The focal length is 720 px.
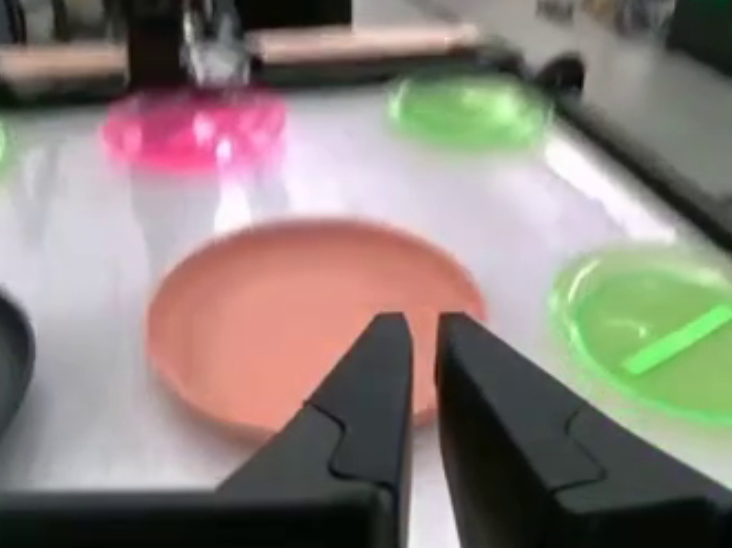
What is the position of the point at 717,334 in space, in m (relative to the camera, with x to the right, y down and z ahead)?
(0.205, 0.035, 0.423)

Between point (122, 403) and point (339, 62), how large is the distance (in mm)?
504

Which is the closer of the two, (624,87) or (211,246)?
(211,246)

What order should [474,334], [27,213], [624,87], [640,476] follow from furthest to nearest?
[624,87] → [27,213] → [474,334] → [640,476]

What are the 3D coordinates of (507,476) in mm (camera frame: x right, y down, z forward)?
(15, 21, 76)

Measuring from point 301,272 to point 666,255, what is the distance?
0.246 metres

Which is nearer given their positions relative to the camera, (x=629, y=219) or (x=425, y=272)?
(x=425, y=272)

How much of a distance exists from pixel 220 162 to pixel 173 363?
0.782 ft

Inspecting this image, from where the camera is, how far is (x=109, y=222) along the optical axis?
50.8 centimetres

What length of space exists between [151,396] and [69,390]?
0.141 feet

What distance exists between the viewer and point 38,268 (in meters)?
0.459

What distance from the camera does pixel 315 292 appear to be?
444mm

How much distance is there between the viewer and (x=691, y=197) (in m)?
0.530

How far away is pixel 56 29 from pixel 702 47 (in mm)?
2646

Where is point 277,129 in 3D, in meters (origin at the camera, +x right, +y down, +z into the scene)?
(-0.078, -0.128, 0.628)

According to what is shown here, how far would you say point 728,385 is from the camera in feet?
1.273

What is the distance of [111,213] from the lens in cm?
51.6

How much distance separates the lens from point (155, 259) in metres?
0.470

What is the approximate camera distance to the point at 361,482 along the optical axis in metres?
0.061

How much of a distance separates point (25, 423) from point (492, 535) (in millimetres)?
326

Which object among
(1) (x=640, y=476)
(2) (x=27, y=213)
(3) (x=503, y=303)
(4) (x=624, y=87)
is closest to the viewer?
(1) (x=640, y=476)

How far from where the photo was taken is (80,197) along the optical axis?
0.534 meters

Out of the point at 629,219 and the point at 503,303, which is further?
the point at 629,219
